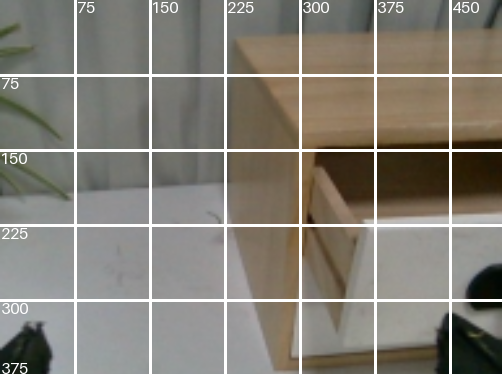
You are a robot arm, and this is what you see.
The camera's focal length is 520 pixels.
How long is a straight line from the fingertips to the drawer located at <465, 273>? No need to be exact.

About 208 millimetres from the drawer located at <465, 273>.

